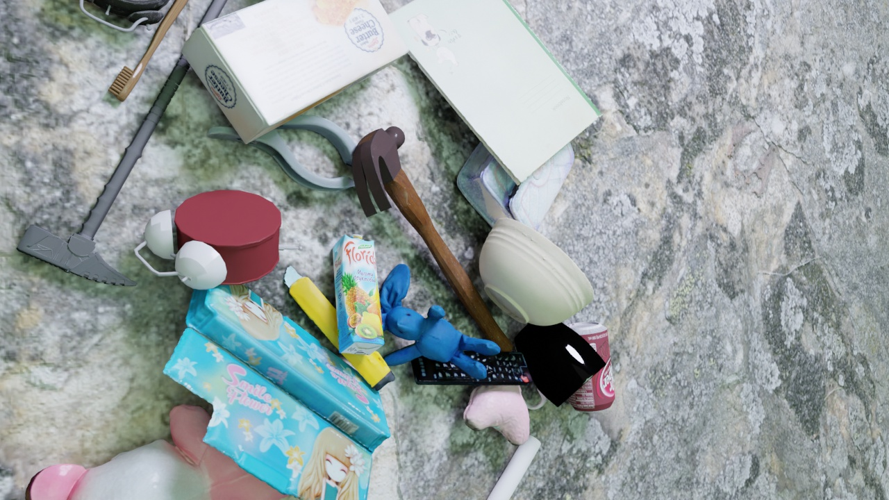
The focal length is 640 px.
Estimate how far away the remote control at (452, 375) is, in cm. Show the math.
Edge pixels: (411, 368), (528, 368)
Physical size parallel to the image plane: about 13.9 cm
Size in pixels = 528 - 411 = 117 px
Distance = focal length * physical size / size in pixels = 640 * 13.9 / 117 = 76.0 cm
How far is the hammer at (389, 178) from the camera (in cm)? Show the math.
Edge pixels: (388, 128), (503, 351)
Physical size parallel to the image plane: about 29.4 cm
Size in pixels = sqrt((503 - 388)^2 + (351 - 128)^2) = 251 px
Distance = focal length * physical size / size in pixels = 640 * 29.4 / 251 = 75.0 cm
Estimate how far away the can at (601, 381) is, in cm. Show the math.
Edge pixels: (591, 322), (591, 411)
Physical size parallel to the image plane: about 12.1 cm
Size in pixels = 411 - 322 = 89 px
Distance = focal length * physical size / size in pixels = 640 * 12.1 / 89 = 87.0 cm
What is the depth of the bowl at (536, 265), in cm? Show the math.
Edge pixels: (491, 229), (590, 303)
Physical size parallel to the image plane: about 14.8 cm
Size in pixels = sqrt((590 - 491)^2 + (303 - 229)^2) = 124 px
Distance = focal length * physical size / size in pixels = 640 * 14.8 / 124 = 76.4 cm
